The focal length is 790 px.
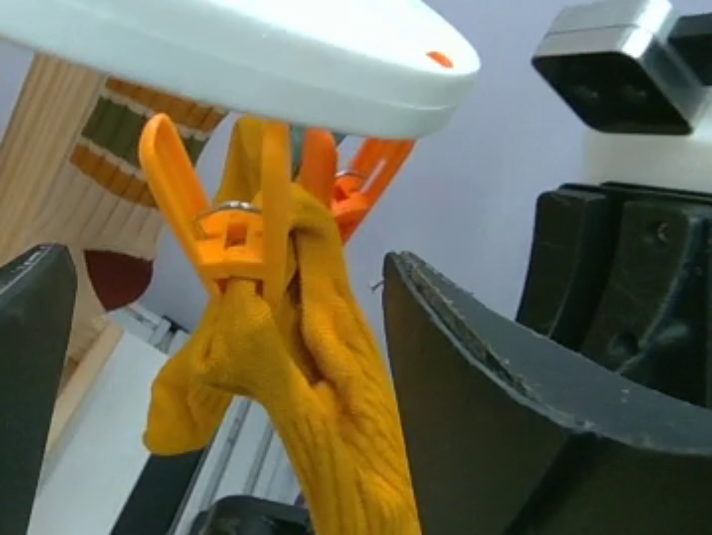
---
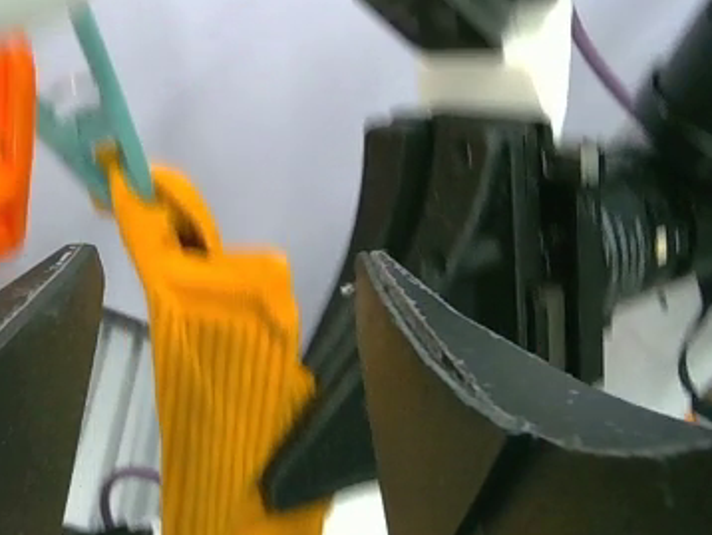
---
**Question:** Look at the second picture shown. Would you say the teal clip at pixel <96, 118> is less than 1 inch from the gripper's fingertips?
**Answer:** No.

